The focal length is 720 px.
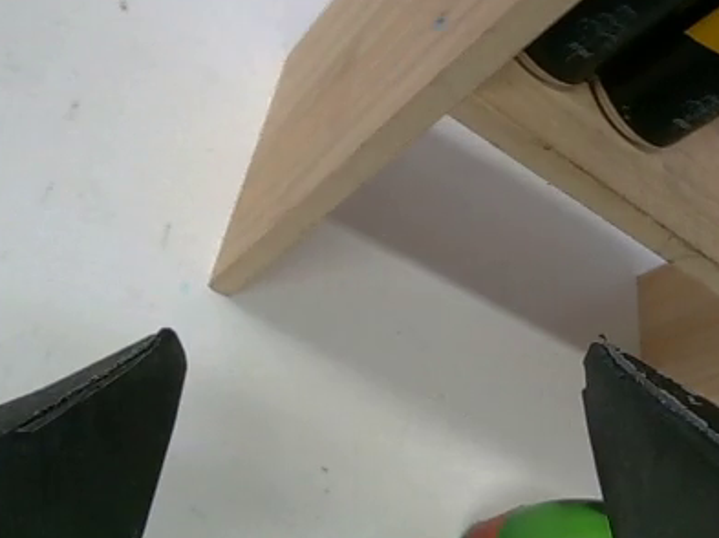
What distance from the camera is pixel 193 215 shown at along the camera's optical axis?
1.402 ft

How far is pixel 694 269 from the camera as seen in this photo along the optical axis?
0.322m

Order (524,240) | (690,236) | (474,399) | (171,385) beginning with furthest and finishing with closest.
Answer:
(524,240) → (474,399) → (690,236) → (171,385)

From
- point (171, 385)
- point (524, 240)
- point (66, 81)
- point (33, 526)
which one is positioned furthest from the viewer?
point (524, 240)

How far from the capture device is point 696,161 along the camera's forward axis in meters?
0.346

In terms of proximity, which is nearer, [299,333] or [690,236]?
[690,236]

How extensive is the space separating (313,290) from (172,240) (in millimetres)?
92

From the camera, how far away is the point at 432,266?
518mm

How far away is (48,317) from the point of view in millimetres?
362

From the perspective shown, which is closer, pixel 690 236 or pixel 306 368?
pixel 690 236

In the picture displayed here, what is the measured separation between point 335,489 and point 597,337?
0.290 metres

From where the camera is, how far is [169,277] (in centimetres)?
40.4

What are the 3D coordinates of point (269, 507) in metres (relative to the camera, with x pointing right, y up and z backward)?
(-0.047, -0.127, -0.385)

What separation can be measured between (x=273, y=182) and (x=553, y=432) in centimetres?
28.6

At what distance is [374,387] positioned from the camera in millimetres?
451

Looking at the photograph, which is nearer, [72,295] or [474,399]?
[72,295]

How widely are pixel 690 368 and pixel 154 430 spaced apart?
531 mm

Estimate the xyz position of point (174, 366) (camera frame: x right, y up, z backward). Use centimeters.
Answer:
(-3.8, -2.0, -15.1)

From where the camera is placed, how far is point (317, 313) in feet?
1.473

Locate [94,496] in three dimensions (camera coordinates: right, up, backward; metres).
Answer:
(-0.041, -0.035, -0.112)

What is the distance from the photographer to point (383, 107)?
293 millimetres

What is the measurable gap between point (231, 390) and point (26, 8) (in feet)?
0.813

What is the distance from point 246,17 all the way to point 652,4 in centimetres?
33.0
